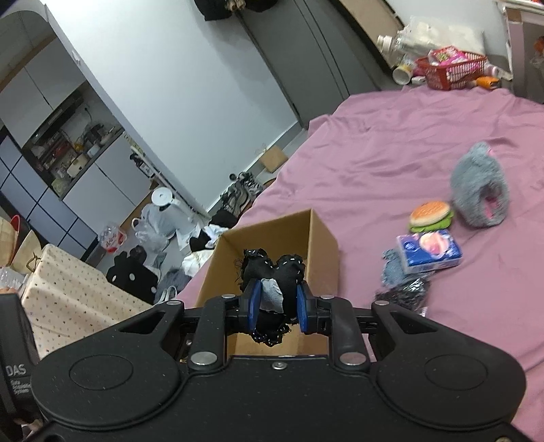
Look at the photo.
How far does the black cloth near [272, 271] lie from the point of view of this shot (m)? Just the number. Answer: 0.14
How far are the black cloth near [272, 271] and the spot at [227, 54] from each other (m)? Just the number. Answer: 1.54
Distance from camera to the spot at [227, 54]: does it exceed 0.58 m? Reply YES or NO. Answer: YES
Tell me how far into the scene the spot at [135, 142] sits, measured from the camera. Answer in m. Just the number. Answer: 1.32
Which object lies further away from the lens, the spot at [86, 102] or the spot at [471, 235]? Answer: spot at [86, 102]
